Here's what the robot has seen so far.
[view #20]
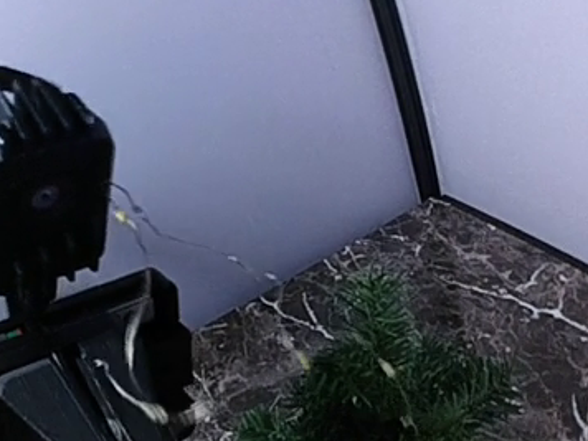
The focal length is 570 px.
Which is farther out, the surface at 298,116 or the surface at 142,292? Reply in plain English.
The surface at 298,116 is deeper.
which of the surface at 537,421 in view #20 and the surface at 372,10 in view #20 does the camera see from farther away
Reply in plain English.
The surface at 372,10 in view #20 is further.
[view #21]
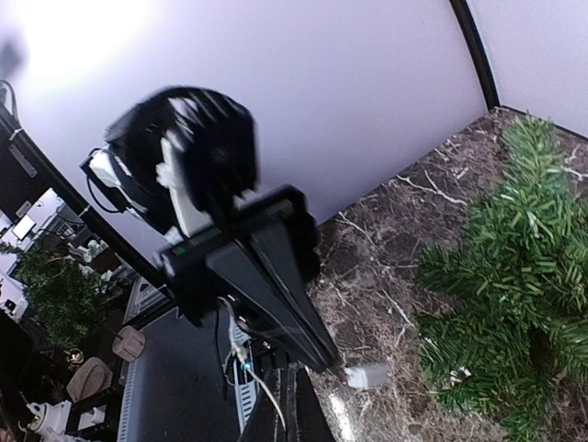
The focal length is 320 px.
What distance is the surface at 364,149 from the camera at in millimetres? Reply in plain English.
Looks like 710 mm.
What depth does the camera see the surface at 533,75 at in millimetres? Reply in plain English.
Roughly 496 mm.
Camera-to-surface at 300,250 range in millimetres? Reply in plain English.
215 mm from the camera.
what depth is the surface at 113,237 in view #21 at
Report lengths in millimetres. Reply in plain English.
It's 684 mm away.
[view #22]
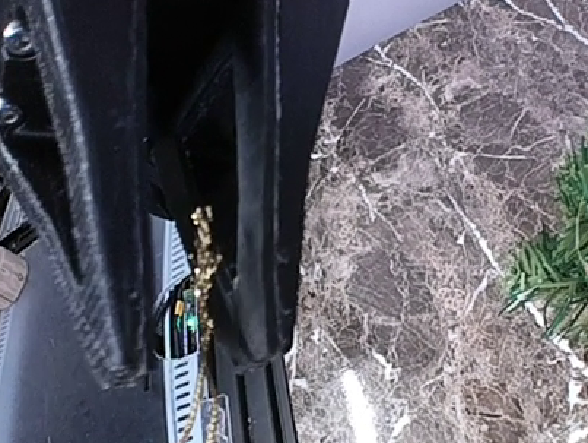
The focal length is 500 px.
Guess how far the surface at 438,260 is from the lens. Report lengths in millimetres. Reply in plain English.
The depth is 389 mm.
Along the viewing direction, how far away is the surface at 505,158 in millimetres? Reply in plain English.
I'd estimate 407 mm.
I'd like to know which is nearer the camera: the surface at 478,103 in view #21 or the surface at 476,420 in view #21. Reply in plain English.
The surface at 476,420 in view #21 sits closer.
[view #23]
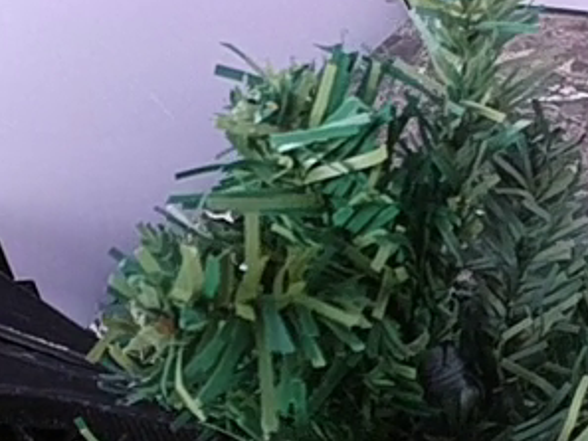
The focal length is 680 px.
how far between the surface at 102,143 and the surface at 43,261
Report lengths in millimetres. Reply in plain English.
My estimate is 132 mm.
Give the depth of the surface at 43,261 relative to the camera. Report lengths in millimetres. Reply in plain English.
It's roughly 647 mm from the lens.
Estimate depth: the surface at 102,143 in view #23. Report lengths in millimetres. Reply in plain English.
650 mm from the camera.
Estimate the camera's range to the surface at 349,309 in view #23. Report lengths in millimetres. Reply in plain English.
Maybe 115 mm.
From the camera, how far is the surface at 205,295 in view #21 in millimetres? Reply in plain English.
It's about 173 mm away.
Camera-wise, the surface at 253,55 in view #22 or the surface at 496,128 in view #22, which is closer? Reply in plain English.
The surface at 253,55 in view #22 is closest.
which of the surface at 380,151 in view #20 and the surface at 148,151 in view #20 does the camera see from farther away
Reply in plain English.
The more distant is the surface at 380,151 in view #20.
